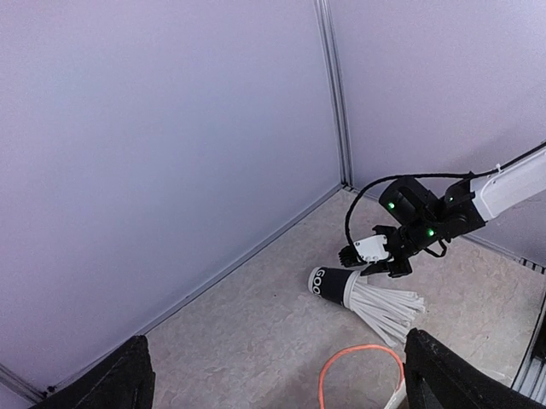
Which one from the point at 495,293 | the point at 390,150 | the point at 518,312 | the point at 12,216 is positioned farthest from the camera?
the point at 390,150

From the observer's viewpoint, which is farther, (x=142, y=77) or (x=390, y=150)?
(x=390, y=150)

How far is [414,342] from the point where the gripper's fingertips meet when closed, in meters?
0.05

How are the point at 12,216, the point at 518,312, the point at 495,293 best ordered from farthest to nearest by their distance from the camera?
the point at 495,293
the point at 518,312
the point at 12,216

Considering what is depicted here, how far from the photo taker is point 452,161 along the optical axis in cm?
70.0

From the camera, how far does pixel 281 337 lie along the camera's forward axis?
1.966 ft

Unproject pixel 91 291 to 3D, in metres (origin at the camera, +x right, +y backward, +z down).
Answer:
(-0.413, -0.578, 0.197)

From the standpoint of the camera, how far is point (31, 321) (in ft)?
1.60

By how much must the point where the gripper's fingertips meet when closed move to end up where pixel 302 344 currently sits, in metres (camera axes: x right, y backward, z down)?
(0.058, -0.481, 0.237)

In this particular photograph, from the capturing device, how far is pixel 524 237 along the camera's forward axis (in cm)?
60.9

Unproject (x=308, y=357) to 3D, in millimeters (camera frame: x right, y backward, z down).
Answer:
(69, -548, 305)

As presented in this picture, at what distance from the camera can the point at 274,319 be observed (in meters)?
0.64

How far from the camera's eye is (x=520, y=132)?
0.51 m

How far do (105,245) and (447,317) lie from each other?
0.75m

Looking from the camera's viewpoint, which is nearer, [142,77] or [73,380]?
[142,77]

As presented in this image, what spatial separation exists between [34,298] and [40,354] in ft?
0.56

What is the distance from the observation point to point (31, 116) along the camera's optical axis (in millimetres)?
402

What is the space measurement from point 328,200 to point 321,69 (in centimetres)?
40.9

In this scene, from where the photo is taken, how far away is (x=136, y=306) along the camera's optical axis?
0.67 metres

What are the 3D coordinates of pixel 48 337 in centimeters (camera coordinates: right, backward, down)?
(-53.3, -52.3, 31.4)

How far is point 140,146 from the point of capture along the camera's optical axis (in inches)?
22.27

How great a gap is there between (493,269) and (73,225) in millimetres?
951

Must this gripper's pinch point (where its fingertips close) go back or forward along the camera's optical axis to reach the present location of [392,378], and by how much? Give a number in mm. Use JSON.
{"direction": "forward", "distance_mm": 374}

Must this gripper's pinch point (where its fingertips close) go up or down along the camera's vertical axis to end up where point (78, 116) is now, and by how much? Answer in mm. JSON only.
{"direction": "up", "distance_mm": 216}

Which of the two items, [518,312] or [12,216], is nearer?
[12,216]

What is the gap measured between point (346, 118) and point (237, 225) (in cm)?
48.0

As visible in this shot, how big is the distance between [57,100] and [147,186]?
0.26 meters
